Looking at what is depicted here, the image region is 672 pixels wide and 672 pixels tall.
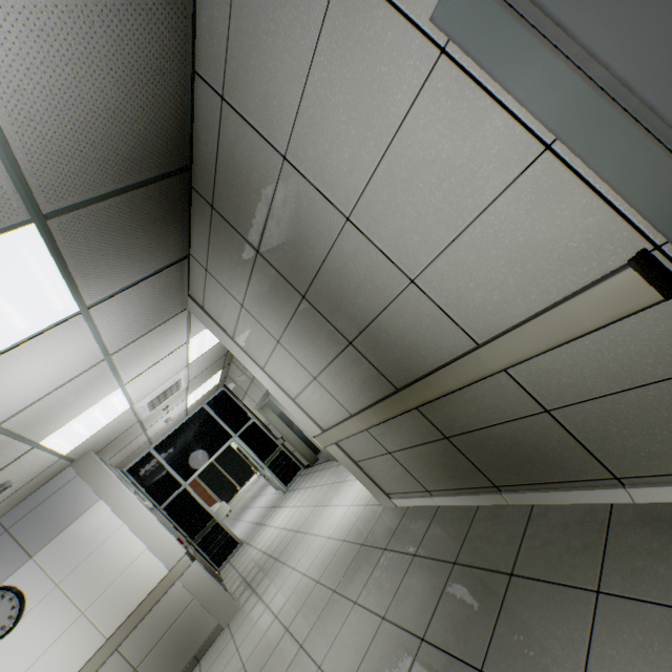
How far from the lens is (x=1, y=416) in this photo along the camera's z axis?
9.40ft

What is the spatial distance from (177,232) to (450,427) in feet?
8.67

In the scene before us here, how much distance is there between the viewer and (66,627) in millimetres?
4316

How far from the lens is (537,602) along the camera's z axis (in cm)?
173

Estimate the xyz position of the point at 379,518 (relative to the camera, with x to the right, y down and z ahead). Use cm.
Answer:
(49, 204, 377)

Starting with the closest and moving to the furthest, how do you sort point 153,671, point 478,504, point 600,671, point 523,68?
point 523,68 < point 600,671 < point 478,504 < point 153,671

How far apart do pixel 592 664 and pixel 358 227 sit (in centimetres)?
218

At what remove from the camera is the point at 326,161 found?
1696 millimetres

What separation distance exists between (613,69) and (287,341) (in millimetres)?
2576

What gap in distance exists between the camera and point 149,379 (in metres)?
4.84

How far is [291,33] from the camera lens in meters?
1.43

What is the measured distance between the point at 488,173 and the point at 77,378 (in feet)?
12.8

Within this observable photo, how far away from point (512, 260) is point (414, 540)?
2614 millimetres

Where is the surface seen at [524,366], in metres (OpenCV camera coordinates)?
(0.95, 0.16, 1.69)

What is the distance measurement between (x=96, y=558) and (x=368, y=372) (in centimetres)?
505

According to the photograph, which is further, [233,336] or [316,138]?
[233,336]

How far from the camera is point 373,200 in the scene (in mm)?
1661

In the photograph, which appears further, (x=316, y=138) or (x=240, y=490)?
(x=240, y=490)

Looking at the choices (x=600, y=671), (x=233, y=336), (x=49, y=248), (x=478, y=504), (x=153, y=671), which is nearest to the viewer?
(x=600, y=671)

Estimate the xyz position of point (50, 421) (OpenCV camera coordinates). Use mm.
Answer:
(-3034, 911, 3576)

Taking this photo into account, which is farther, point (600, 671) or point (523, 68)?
point (600, 671)

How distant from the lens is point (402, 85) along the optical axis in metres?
1.29

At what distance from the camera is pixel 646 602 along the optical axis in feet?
4.57
